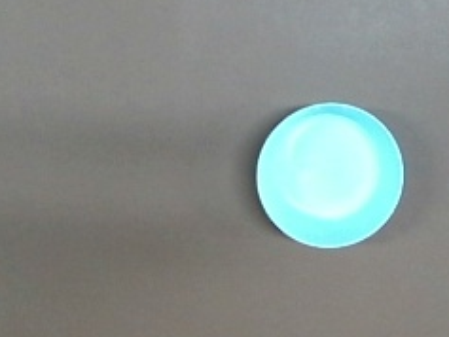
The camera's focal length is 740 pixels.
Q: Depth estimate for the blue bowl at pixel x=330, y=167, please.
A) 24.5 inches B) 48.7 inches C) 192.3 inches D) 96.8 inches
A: A
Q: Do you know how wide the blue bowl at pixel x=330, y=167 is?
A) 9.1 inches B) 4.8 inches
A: B
